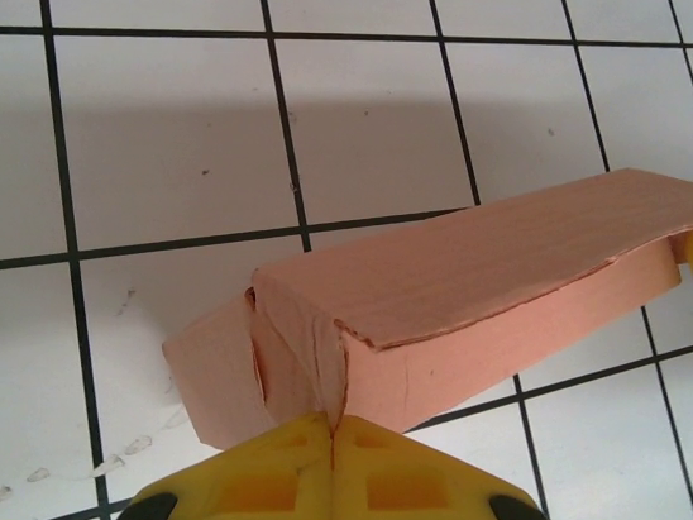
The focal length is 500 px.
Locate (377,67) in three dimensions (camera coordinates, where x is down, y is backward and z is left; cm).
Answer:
(-10.2, -26.6, -1.6)

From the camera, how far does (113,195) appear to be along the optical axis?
0.207 metres

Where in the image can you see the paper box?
(474, 289)

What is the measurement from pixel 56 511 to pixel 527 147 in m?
0.289

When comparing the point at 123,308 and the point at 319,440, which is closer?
the point at 319,440

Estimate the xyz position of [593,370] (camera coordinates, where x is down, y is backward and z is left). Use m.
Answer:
(0.061, -0.282, -0.136)

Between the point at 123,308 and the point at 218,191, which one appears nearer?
the point at 123,308

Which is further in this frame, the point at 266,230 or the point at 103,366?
the point at 266,230

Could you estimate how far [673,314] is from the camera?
311 millimetres

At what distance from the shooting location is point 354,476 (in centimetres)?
6.9

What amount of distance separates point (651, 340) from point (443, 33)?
0.711 ft

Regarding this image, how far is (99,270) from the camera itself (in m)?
0.201

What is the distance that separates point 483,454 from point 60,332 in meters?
0.201

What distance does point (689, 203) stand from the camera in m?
0.150

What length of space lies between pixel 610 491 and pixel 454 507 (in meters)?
0.262

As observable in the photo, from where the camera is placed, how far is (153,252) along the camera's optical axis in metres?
0.210

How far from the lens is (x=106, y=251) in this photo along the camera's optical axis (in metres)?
0.203

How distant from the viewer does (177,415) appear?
0.202 meters
